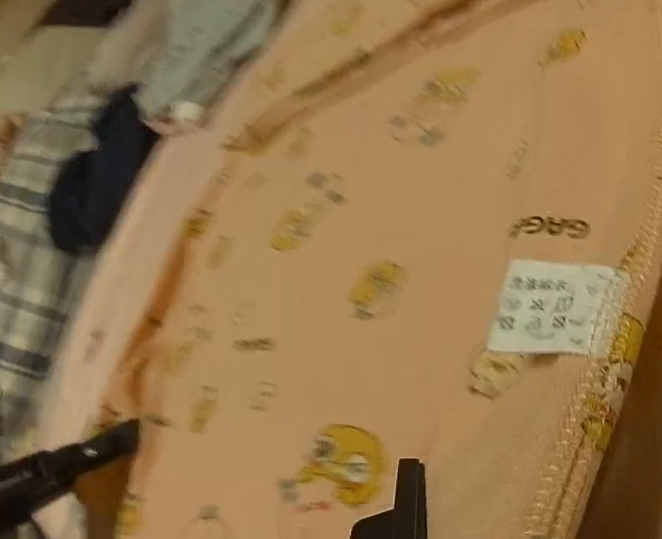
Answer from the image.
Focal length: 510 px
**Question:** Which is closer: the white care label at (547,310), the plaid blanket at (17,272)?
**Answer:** The white care label

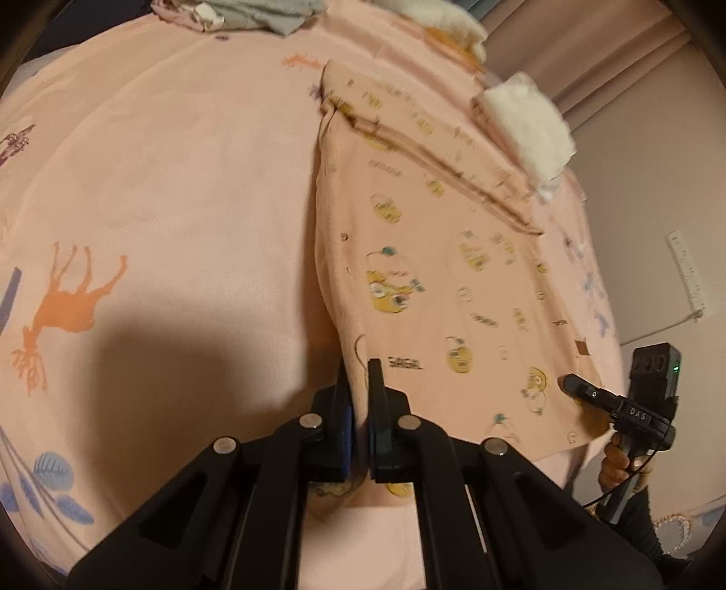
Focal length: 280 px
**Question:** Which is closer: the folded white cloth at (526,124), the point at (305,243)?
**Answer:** The point at (305,243)

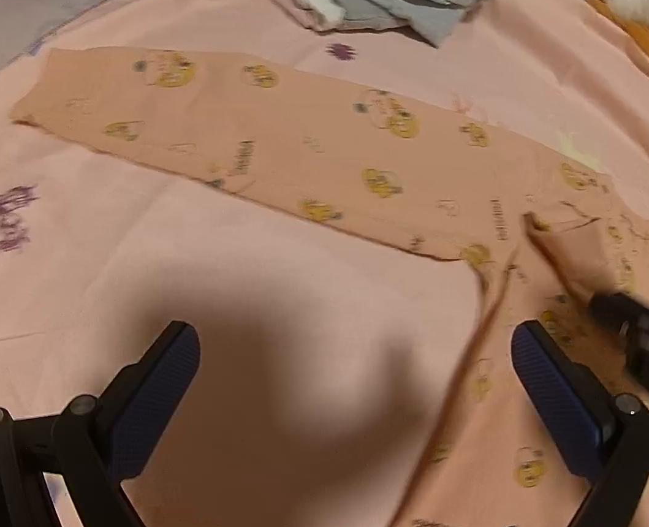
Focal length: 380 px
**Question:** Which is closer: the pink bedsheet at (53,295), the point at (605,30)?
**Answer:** The pink bedsheet at (53,295)

